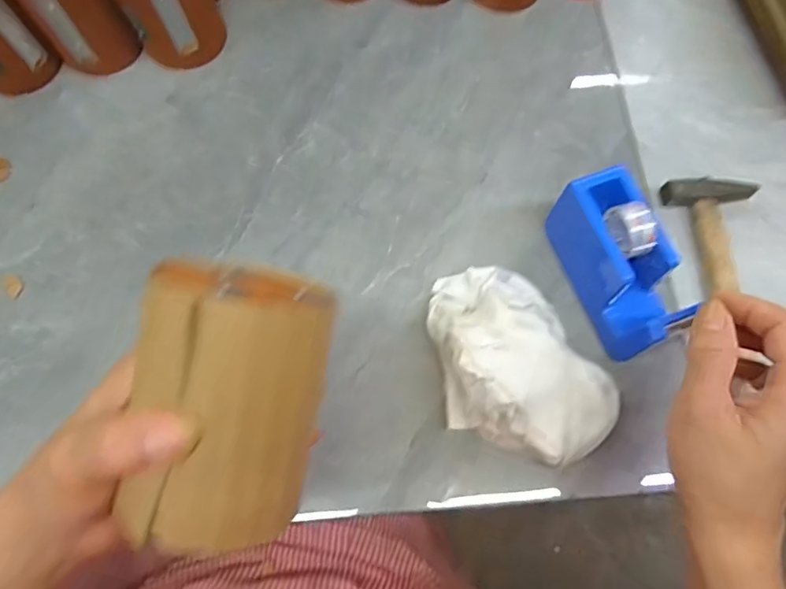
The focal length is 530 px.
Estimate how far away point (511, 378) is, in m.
0.363
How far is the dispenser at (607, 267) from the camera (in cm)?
38.4
